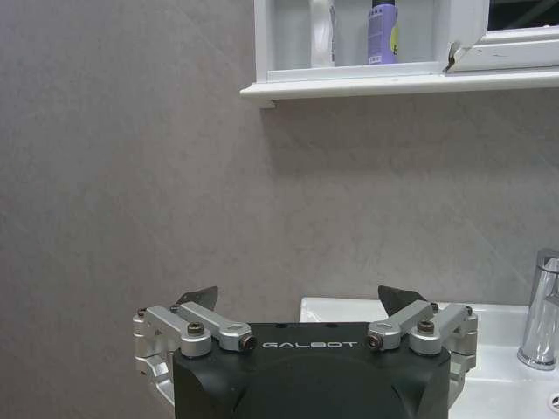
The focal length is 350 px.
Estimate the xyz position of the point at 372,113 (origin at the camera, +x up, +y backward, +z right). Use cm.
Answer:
(17.8, -60.4, 16.2)

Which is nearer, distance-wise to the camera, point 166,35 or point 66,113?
point 166,35

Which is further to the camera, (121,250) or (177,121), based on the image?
(121,250)

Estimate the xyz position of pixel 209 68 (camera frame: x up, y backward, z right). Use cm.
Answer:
(27.3, -63.9, -13.4)

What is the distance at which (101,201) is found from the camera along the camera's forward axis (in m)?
0.722

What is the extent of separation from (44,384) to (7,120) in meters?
0.625

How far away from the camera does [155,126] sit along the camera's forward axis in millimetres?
675

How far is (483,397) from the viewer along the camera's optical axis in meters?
0.527

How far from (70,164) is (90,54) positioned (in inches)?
8.93

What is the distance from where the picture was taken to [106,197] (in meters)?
0.719

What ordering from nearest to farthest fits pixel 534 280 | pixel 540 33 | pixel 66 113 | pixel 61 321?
pixel 540 33
pixel 534 280
pixel 66 113
pixel 61 321

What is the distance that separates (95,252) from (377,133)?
635mm

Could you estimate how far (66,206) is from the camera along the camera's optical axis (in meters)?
0.738

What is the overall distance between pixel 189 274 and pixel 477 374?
54.9 cm

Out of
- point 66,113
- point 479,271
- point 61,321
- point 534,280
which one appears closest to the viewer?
point 534,280

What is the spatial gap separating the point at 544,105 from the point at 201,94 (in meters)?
0.592

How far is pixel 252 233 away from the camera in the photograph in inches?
26.74

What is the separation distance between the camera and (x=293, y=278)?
682 millimetres

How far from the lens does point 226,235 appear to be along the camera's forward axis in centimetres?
68.9

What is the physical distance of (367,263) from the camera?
652 millimetres

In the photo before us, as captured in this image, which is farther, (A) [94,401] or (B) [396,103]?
(A) [94,401]

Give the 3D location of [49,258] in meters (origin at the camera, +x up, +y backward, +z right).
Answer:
(-0.100, -0.768, -0.522)

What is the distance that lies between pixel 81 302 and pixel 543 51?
95.7 centimetres
